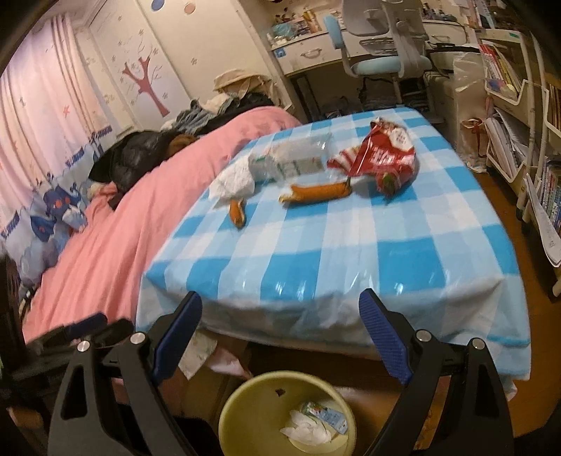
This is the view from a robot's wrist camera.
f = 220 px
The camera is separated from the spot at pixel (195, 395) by 35 centimeters.
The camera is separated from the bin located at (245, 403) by 29 centimeters.
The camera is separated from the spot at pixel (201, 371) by 39 centimeters.
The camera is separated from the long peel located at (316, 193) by 26 centimeters.
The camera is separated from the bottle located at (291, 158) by 30 centimeters.
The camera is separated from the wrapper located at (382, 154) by 24 centimeters.
